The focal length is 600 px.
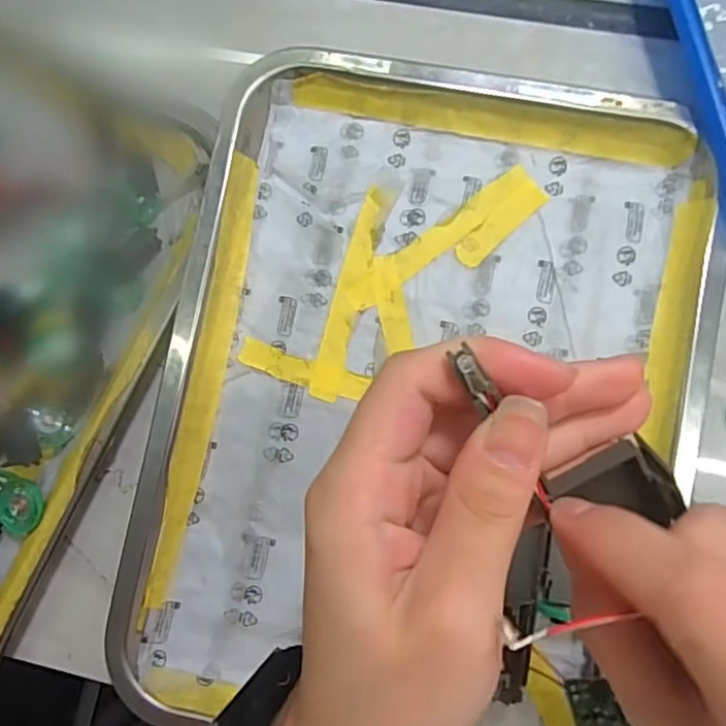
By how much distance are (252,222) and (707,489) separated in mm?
275

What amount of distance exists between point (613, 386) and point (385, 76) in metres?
0.231

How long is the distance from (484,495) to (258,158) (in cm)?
25.9

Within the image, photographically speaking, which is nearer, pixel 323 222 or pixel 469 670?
pixel 469 670

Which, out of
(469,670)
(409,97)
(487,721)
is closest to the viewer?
(469,670)

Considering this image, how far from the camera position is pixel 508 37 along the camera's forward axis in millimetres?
347

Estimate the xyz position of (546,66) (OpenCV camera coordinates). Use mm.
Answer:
(99, -162, 342)

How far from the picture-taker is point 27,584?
299 millimetres

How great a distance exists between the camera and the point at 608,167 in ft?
1.094

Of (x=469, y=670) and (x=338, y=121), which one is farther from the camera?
(x=338, y=121)

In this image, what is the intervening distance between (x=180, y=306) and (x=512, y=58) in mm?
226

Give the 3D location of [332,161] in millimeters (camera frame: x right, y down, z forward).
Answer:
(-17, -110, 336)

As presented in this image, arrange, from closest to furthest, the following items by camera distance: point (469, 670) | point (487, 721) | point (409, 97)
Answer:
point (469, 670) → point (487, 721) → point (409, 97)

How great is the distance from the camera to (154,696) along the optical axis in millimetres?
285

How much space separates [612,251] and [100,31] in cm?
30.3

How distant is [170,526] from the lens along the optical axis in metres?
0.304

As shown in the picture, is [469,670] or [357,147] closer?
[469,670]

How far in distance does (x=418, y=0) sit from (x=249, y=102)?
0.118 metres

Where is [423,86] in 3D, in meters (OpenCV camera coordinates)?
(0.031, -0.144, 0.323)

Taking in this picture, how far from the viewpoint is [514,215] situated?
0.329 metres

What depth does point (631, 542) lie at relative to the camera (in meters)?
0.137

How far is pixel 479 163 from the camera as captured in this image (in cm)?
33.5

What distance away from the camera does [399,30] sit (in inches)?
13.79
